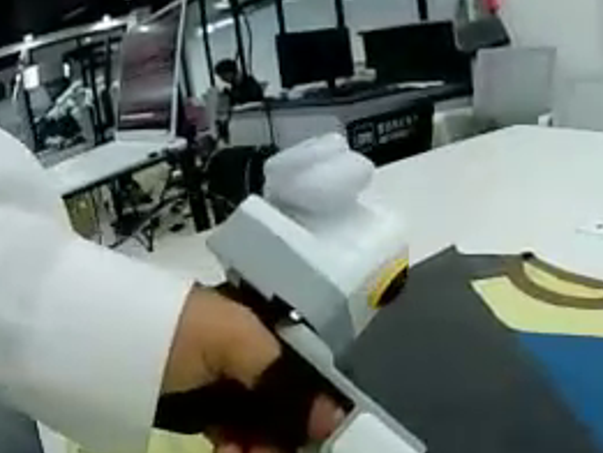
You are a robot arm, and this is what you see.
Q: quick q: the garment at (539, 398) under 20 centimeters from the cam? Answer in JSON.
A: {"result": false}
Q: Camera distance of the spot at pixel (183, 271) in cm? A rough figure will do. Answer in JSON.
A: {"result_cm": 60}
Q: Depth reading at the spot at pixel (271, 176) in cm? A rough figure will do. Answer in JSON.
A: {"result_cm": 20}
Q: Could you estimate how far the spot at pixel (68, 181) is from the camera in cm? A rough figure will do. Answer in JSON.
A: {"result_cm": 74}
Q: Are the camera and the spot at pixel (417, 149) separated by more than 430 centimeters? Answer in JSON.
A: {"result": false}
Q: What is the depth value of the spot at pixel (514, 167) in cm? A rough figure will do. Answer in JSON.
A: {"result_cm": 79}
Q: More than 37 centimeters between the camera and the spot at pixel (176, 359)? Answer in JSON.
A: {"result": false}
